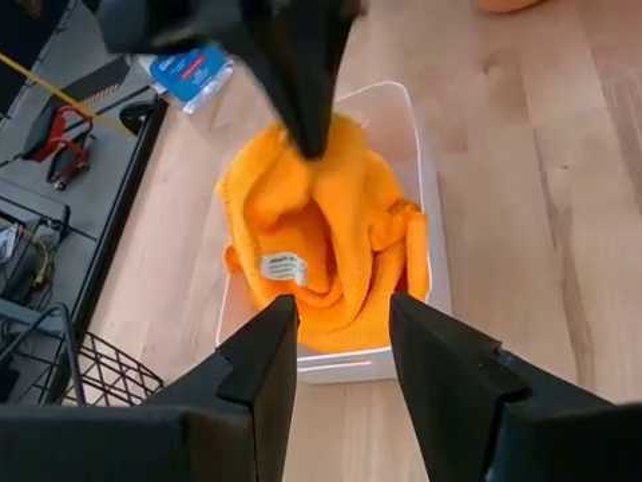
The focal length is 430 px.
Point (405, 343) is at a depth of 9.3 cm.
The scene depth at point (151, 190) is 58.9 cm.
Taking depth into account, point (633, 264) and point (405, 343) are 22.8 cm apart.
In this photo, of point (34, 366) and point (599, 339), the one closer to the camera is point (599, 339).
The camera's distance to point (633, 264) comes out to 25.5 cm.
Seen from the camera, of point (507, 378) and point (96, 202) the further one is point (96, 202).
